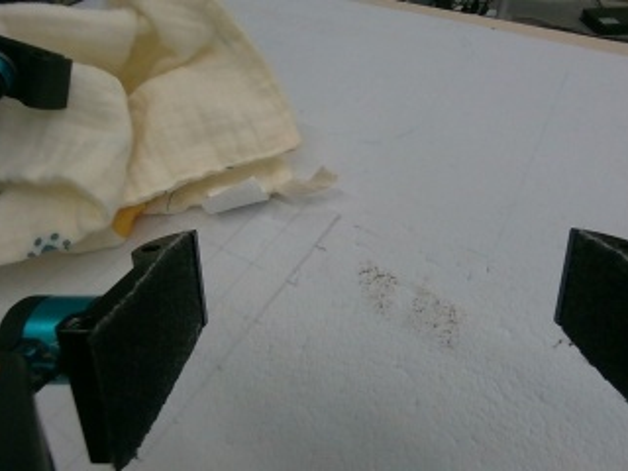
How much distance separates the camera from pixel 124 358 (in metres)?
0.068

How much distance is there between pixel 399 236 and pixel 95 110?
154 millimetres

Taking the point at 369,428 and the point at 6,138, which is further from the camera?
the point at 6,138

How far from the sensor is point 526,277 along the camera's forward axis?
188 mm

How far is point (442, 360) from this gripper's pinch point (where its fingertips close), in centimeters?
7.6

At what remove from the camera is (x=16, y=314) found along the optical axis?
76 millimetres

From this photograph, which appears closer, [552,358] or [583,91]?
[552,358]

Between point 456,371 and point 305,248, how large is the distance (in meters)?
0.088

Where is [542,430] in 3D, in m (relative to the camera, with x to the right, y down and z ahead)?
(0.080, 0.068, 0.144)

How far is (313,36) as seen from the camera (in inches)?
14.48

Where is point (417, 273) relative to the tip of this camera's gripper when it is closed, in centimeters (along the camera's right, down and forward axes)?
(3.3, 1.1, 8.1)

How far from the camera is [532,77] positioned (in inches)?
11.90

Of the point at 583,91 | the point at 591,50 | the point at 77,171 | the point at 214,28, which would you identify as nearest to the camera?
the point at 77,171

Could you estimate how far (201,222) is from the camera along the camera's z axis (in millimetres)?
224

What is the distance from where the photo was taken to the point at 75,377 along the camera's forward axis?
0.062 metres

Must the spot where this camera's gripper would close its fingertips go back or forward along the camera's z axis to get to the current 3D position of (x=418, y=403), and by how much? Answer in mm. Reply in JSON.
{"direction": "forward", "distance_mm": 42}

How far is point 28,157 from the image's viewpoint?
0.196 m

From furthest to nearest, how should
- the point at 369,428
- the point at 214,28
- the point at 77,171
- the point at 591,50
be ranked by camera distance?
the point at 591,50 → the point at 214,28 → the point at 77,171 → the point at 369,428

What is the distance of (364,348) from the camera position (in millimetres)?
171

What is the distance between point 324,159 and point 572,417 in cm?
17.5

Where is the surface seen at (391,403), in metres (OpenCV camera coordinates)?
(0.029, 0.061, 0.155)

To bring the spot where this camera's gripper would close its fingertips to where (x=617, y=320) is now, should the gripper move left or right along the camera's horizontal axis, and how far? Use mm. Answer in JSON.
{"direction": "right", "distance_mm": 42}

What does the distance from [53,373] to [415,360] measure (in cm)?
12.9

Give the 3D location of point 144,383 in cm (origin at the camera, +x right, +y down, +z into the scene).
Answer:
(-2.9, 2.5, 7.4)

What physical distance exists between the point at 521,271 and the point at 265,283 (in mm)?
116

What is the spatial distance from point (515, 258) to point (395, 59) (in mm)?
203
